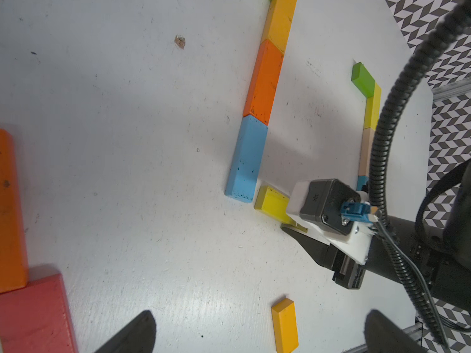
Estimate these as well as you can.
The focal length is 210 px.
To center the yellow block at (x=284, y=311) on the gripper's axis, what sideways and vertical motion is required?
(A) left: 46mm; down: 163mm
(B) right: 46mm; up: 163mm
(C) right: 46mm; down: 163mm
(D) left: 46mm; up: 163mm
(C)
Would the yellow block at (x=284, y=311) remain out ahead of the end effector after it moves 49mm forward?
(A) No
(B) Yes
(B)
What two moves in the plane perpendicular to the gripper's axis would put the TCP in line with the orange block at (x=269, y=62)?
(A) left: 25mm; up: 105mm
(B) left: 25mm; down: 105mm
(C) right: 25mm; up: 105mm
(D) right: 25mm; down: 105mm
(C)
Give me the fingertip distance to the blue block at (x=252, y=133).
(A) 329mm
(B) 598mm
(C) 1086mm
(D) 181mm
(D)
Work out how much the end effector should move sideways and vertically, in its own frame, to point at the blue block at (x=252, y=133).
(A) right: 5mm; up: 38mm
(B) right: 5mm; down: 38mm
(A)
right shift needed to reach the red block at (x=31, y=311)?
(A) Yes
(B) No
(B)
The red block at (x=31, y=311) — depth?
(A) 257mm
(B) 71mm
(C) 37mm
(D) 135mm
(D)
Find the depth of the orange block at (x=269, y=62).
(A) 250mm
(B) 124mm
(A)
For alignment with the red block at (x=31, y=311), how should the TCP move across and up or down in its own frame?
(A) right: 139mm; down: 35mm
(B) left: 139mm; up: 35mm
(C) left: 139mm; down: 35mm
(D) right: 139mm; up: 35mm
(C)
